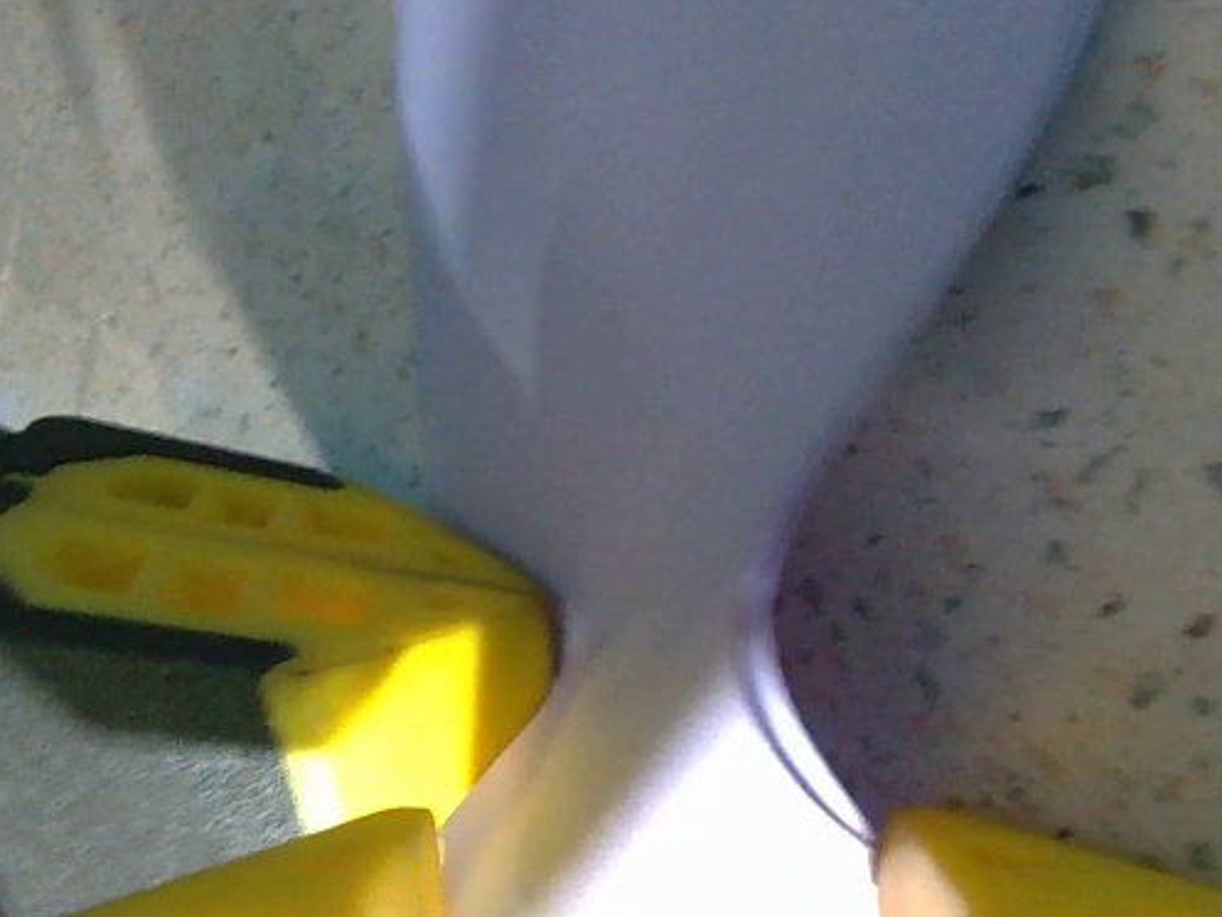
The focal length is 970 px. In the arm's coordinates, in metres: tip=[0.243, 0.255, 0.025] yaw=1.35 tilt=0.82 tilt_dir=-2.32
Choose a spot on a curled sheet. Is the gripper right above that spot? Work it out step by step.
Curled sheet: at (692, 220)
Where the gripper would land: (764, 804)
Offset right in the image ~ -0.007 m
Offset up in the image ~ 0.064 m
Image right, in the arm's axes = (cos(yaw), sin(yaw)) = (cos(1.35), sin(1.35)) = (0.219, 0.976)
Image up, in the arm's axes = (-sin(yaw), cos(yaw)) = (-0.976, 0.219)
Move = offset right * image right + offset up * image up = -0.007 * (0.219, 0.976) + 0.064 * (-0.976, 0.219) = (-0.064, 0.007) m
New position = tip + move = (0.243, 0.255) + (-0.064, 0.007) = (0.179, 0.262) m
Distance to move = sqrt((-0.064)**2 + 0.007**2) = 0.064 m
Lined up (within 0.02 m)? 0.064 >= 0.02, so no
